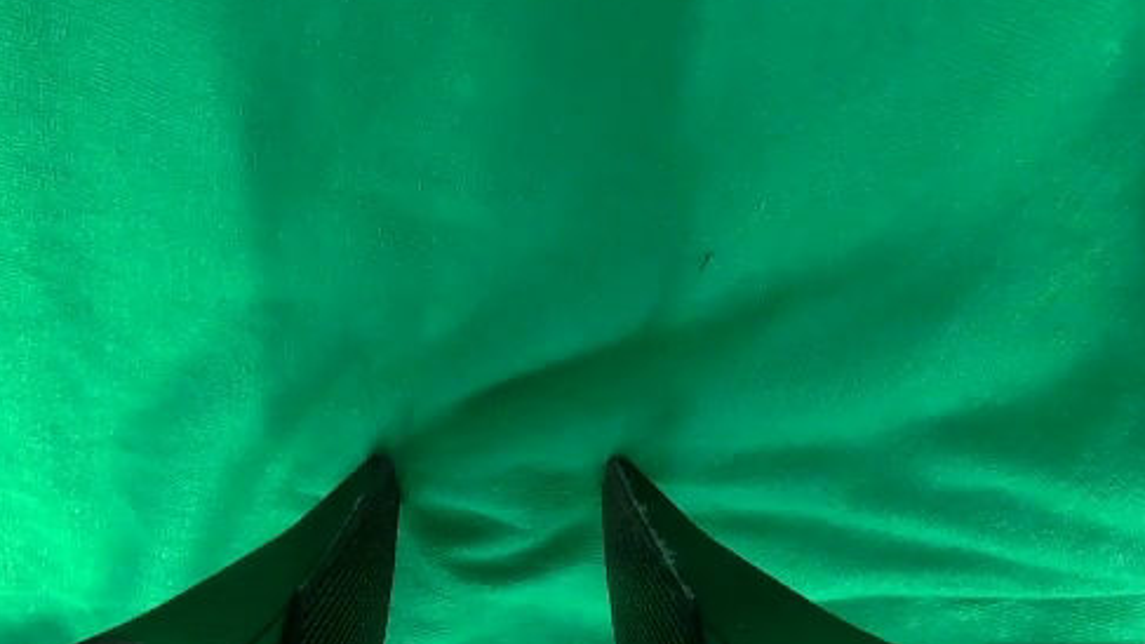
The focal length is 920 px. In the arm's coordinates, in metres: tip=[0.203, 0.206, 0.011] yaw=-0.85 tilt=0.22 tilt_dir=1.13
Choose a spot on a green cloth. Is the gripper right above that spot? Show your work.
Green cloth: at (781, 153)
Going straight down, the gripper lands at: (494, 469)
Offset right in the picture ~ 0.035 m
Offset up in the picture ~ 0.057 m
Picture right, in the arm's axes = (cos(yaw), sin(yaw)) = (cos(-0.85), sin(-0.85)) = (0.660, -0.751)
Picture up, in the arm's axes = (-sin(yaw), cos(yaw)) = (0.751, 0.660)
Move = offset right * picture right + offset up * picture up = 0.035 * (0.660, -0.751) + 0.057 * (0.751, 0.660) = (0.066, 0.011) m
Goal = tip + move = (0.203, 0.206) + (0.066, 0.011) = (0.269, 0.217) m
Length of the move = sqrt(0.066**2 + 0.011**2) = 0.067 m
Lined up (within 0.02 m)? 0.067 >= 0.02, so no
